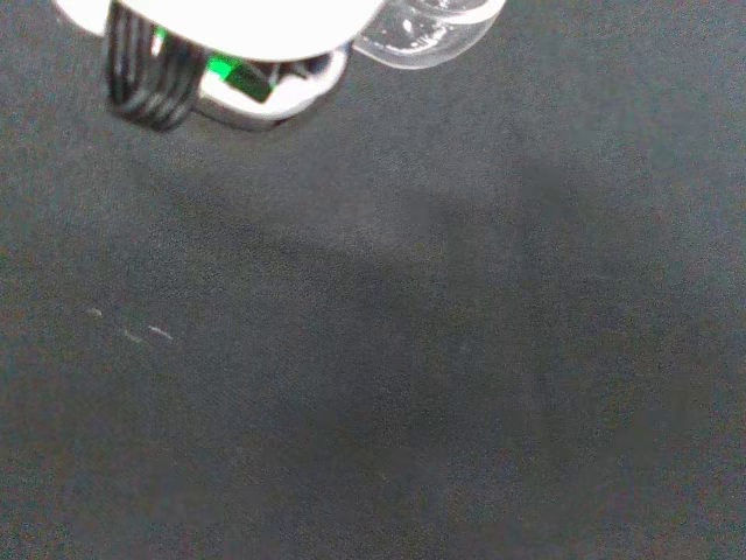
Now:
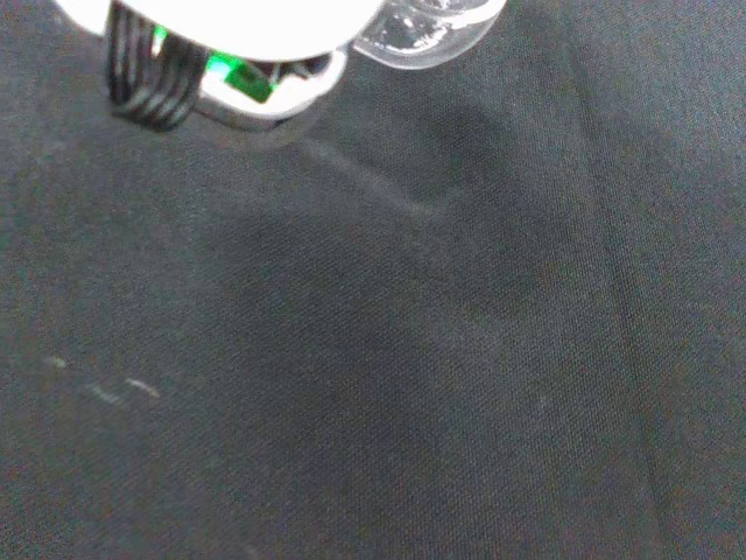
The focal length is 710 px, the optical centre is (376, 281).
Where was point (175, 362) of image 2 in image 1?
[183, 314]
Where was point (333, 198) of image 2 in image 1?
[305, 191]
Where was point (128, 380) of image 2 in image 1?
[149, 327]
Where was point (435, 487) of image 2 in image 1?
[377, 409]
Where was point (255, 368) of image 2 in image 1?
[244, 319]
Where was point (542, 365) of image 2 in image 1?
[464, 321]
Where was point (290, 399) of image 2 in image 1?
[270, 343]
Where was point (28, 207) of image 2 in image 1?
[71, 195]
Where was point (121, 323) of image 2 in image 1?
[143, 285]
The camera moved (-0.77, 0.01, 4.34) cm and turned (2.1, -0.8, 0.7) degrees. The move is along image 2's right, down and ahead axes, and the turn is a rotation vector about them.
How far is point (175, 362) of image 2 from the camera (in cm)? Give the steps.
Match in image 1: (183, 314)
Lens distortion: small
Corrected for the turn = (183, 314) rotated by (-2.1, 0.8, -0.7) degrees = (194, 342)
Parallax in y = 342 − 362 = -20 px
Pixels from centre = 342 − 281 = 61 px
Depth = (focal length × move down − pixels from centre × move ahead) / parallax = (710 × 0.01 − 61 × 4.34) / (-20) = (7.1 − 264.74) / (-20) = -257.64 / (-20) = 12.9 cm
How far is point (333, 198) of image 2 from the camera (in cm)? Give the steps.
Match in image 1: (305, 191)
Lens distortion: small
Corrected for the turn = (305, 191) rotated by (-2.1, 0.8, -0.7) degrees = (314, 218)
Parallax in y = 218 − 198 = 20 px
Pixels from centre = 218 − 281 = -63 px
Depth = (focal length × move down − pixels from centre × move ahead) / parallax = (710 × 0.01 − (-63) × 4.34) / 20 = (7.1 − (-273.42)) / 20 = 280.52 / 20 = 14.0 cm
